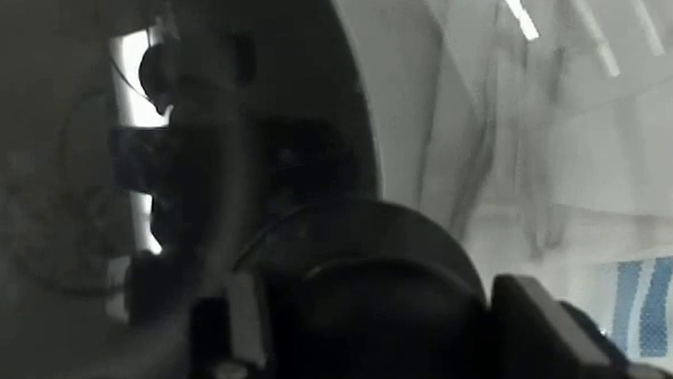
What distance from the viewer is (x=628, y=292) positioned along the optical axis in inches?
13.56

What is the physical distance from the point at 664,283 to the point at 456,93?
0.368 ft

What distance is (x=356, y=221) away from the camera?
0.165 m

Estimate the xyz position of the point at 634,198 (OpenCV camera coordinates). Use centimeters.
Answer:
(10.3, 0.4, 31.7)

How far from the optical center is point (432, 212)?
1.087 ft

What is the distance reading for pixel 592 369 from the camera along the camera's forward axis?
0.450ft

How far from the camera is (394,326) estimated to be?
5.91 inches

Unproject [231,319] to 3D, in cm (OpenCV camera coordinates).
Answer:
(-1.9, 2.3, 14.8)

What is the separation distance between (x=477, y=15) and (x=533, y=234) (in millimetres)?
83

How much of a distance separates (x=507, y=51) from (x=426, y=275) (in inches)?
7.14

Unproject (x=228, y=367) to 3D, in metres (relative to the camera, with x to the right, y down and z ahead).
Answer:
(-0.016, 0.027, 0.125)

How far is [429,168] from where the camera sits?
0.328m

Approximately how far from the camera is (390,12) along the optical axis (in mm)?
315

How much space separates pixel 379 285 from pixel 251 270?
1.06 inches

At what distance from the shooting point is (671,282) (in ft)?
1.145

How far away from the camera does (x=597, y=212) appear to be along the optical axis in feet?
1.050

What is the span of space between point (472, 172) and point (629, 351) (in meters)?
0.095

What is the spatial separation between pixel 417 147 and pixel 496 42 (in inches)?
1.82
